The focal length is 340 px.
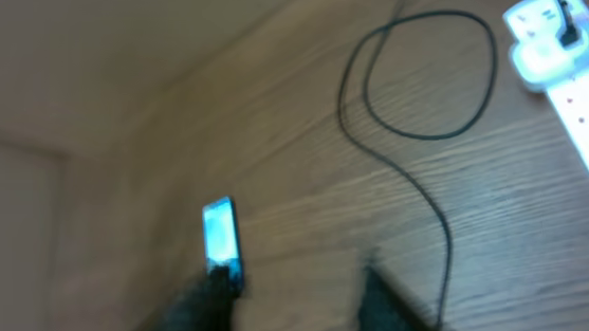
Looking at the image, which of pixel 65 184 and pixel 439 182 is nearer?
pixel 439 182

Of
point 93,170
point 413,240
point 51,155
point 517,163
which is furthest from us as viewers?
point 51,155

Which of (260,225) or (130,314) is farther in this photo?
(130,314)

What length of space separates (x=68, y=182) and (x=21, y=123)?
241 mm

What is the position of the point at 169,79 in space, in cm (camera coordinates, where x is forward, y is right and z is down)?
(81.1, -29.5, -20.4)

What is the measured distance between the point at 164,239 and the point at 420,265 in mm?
517

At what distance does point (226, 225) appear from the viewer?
59.6 centimetres

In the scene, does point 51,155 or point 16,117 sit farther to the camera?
point 51,155

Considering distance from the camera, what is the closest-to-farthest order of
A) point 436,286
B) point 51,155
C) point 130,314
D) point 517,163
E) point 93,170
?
point 517,163, point 436,286, point 130,314, point 93,170, point 51,155

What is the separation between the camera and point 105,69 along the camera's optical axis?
2.465 feet

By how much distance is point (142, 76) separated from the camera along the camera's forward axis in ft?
2.584

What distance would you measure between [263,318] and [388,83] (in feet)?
1.278

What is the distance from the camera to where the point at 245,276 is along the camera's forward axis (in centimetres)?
55.7

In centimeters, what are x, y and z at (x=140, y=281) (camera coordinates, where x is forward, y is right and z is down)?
(72.9, -32.3, 24.4)

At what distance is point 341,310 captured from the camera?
44.8 cm

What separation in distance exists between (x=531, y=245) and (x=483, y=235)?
44 mm

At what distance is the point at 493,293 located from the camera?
35.3cm

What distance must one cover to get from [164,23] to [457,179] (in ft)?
1.939

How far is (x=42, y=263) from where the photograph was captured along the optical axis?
3.248 feet

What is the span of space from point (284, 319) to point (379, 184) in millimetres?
236

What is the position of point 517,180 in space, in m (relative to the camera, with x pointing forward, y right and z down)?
(0.359, 0.238, 0.016)

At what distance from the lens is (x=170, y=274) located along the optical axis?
67.4cm

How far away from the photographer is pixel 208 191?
65.6 cm
